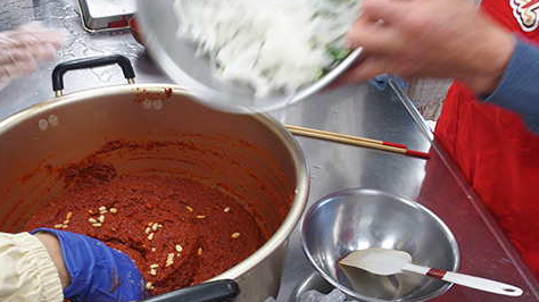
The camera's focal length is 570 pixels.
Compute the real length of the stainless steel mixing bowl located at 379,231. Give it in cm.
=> approximately 19.2 cm
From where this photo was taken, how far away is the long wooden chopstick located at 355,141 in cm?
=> approximately 84.9 cm
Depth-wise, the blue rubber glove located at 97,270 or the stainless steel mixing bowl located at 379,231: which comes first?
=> the blue rubber glove
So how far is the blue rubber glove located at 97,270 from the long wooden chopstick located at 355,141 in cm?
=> approximately 47.5 cm
